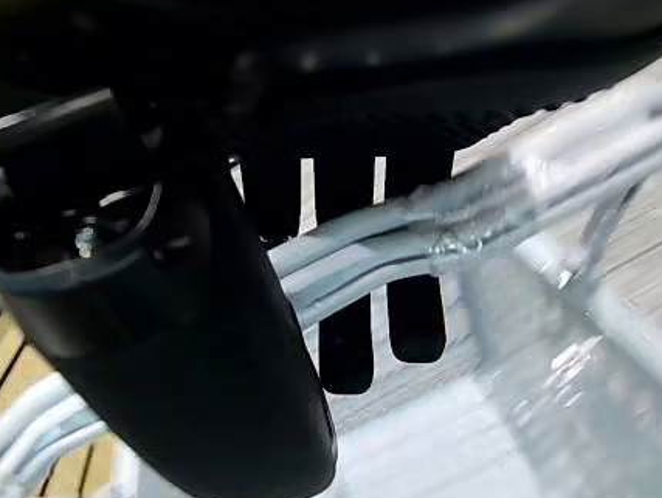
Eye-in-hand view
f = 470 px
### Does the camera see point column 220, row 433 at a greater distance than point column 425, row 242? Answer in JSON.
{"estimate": false}

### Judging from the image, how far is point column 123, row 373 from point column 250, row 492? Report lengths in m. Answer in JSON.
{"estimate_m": 0.039}

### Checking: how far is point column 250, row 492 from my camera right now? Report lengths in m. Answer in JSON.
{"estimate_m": 0.082}

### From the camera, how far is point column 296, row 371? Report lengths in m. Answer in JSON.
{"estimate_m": 0.074}

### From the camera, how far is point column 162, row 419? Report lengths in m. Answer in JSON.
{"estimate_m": 0.066}

